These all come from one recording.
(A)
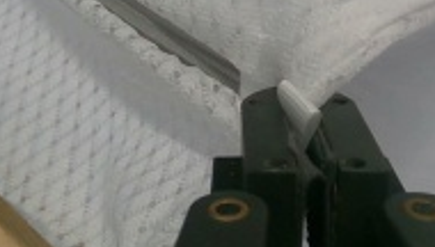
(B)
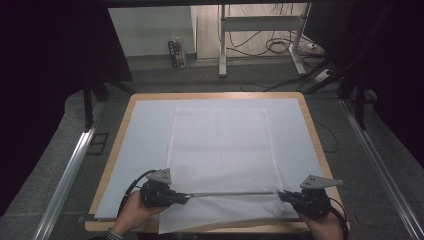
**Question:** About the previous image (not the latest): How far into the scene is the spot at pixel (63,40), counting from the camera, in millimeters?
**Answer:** 185 mm

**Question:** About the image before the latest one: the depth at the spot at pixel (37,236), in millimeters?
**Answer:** 182 mm

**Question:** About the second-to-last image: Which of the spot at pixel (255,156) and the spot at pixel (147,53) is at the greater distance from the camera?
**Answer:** the spot at pixel (147,53)

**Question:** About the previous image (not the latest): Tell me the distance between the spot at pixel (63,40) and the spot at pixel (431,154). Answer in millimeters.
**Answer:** 134 mm

